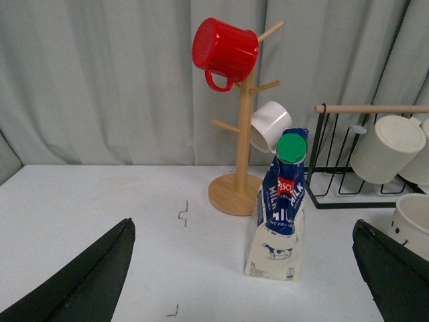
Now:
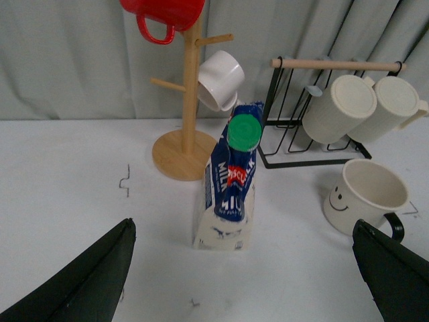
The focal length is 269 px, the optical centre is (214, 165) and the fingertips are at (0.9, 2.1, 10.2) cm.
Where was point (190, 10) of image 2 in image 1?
[245, 65]
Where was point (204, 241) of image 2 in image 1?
[256, 263]
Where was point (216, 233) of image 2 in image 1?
[267, 251]
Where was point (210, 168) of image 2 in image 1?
[262, 193]
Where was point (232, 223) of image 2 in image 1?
[283, 236]
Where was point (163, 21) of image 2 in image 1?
[225, 74]
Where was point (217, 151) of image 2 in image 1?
[268, 178]
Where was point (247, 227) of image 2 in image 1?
[298, 249]
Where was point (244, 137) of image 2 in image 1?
[291, 151]
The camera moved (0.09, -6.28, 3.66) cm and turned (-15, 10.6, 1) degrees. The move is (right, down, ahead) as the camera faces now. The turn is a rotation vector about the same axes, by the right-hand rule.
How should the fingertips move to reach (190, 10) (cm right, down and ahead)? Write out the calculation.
Same point in image 1: (245, 65)
Lens distortion: small
With the camera's turn undone = (245, 65) rotated by (15, -10.6, -1) degrees = (193, -26)
Shift in y = -26 - 10 = -36 px
Pixels from centre = -26 - 165 = -191 px
Depth = (focal length * move down - pixels from centre * move ahead) / shift = (269 * (-6.28) - (-191) * 3.66) / (-36) = (-1689.32 - (-699.06)) / (-36) = -990.26 / (-36) = 27.5 cm
Right of the camera ≈ -2.5 cm
Down from the camera ≈ -16.0 cm
Offset = (right, down, depth) - fingertips = (-2.5, -16.0, 27.5) - (0.9, 2.1, 10.2) = (-3.4, -18.1, 17.3) cm
Is that point where the fingertips would close? no
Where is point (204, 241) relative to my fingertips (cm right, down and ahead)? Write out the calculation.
Same point in image 1: (256, 263)
Lens distortion: small
With the camera's turn undone = (256, 263) rotated by (15, -10.6, -1) degrees = (206, 188)
Shift in y = 188 - 241 = -53 px
Pixels from centre = 188 - 165 = 23 px
Depth = (focal length * move down - pixels from centre * move ahead) / shift = (269 * (-6.28) - 23 * 3.66) / (-53) = (-1689.32 - 84.18) / (-53) = -1773.5 / (-53) = 33.5 cm
Right of the camera = (x - centre x) * depth / focal length = (204 - 214) * 33.5 / 269 = -1.2 cm
Down from the camera = (y - centre y) * depth / focal length = (241 - 165) * 33.5 / 269 = 9.5 cm
Offset = (right, down, depth) - fingertips = (-1.2, 9.5, 33.5) - (0.9, 2.1, 10.2) = (-2.1, 7.4, 23.3) cm
Is that point where the fingertips would close? no
